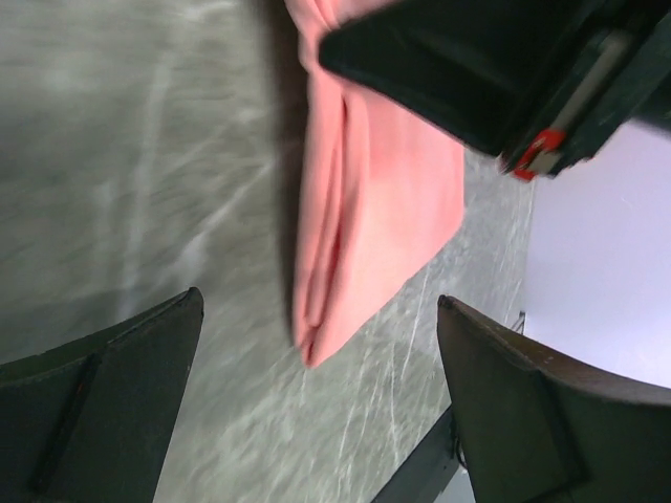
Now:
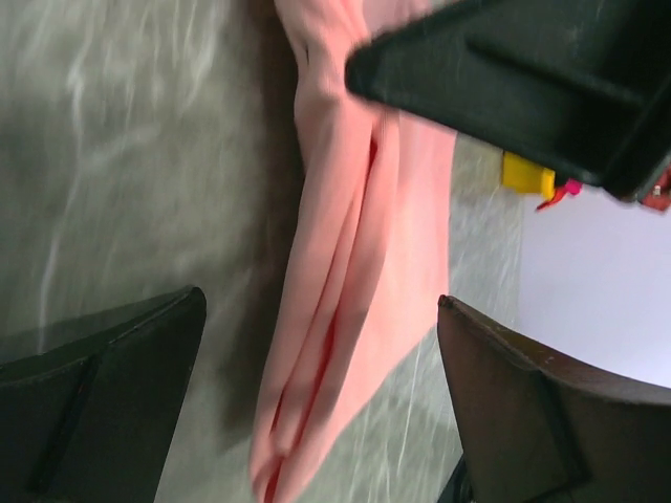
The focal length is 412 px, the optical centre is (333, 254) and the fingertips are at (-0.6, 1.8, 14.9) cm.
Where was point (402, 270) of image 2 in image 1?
[417, 181]
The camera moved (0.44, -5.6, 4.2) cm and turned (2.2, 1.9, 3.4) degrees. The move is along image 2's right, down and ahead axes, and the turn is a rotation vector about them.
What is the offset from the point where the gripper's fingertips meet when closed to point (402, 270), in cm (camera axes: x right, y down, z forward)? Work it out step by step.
Match in image 1: (417, 181)
Lens distortion: small
Without the rotation = (417, 181) rotated by (-2.2, -1.9, -3.4) degrees = (398, 193)
Parallax in y = 193 - 270 = -77 px
Pixels from centre = 193 - 254 = -61 px
Depth = (focal length * move down - pixels from centre * move ahead) / parallax = (412 * (-5.6) - (-61) * 4.2) / (-77) = (-2307.2 - (-256.2)) / (-77) = -2051 / (-77) = 26.6 cm
Right of the camera = (x - centre x) * depth / focal length = (402 - 333) * 26.6 / 412 = 4.5 cm
Down from the camera = (y - centre y) * depth / focal length = (270 - 254) * 26.6 / 412 = 1.0 cm
Offset = (right, down, depth) - fingertips = (4.5, 1.0, 26.6) - (-0.6, 1.8, 14.9) = (5.1, -0.8, 11.7) cm
Between the fingers? no
